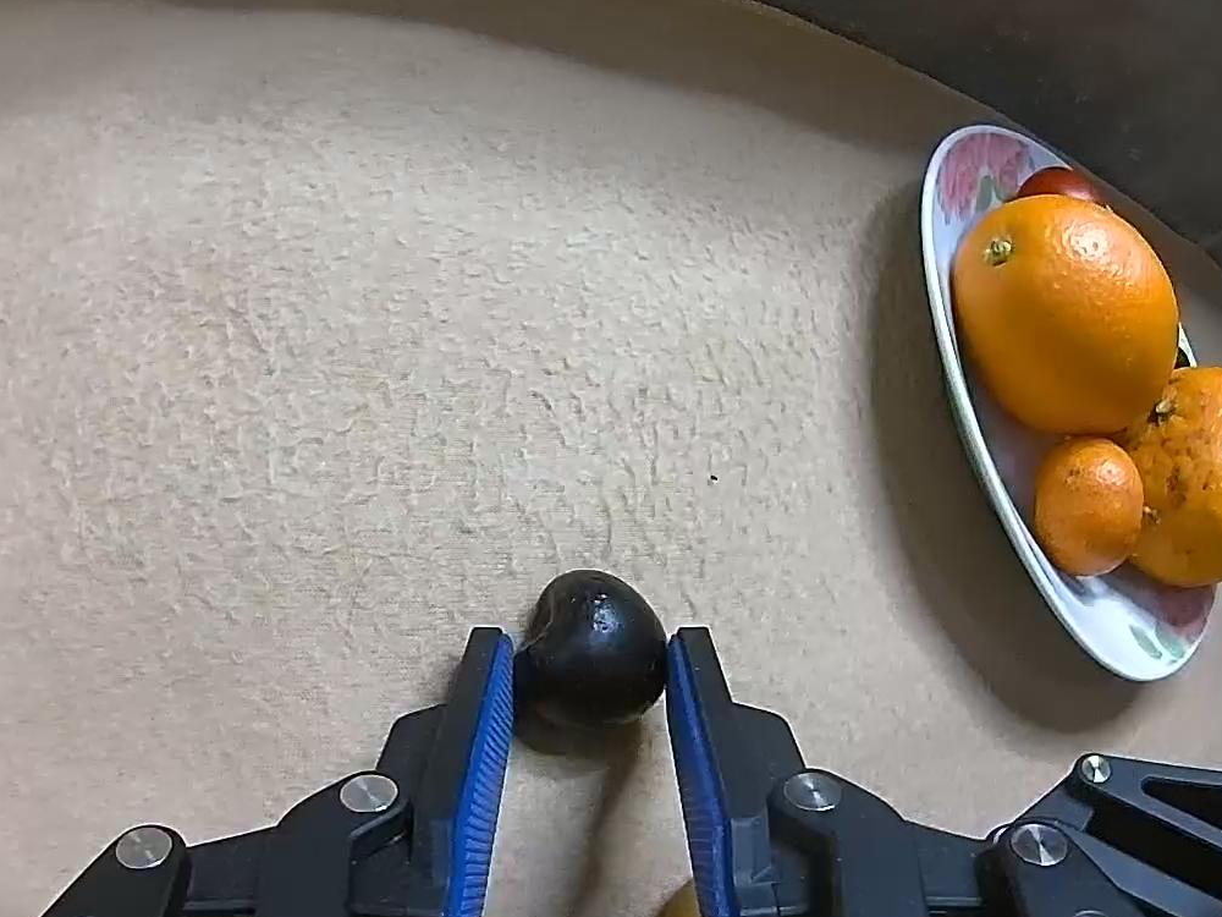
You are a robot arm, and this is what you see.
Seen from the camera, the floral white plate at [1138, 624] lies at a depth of 18cm.
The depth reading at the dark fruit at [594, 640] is 12cm.
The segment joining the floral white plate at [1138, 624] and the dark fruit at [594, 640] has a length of 18cm.
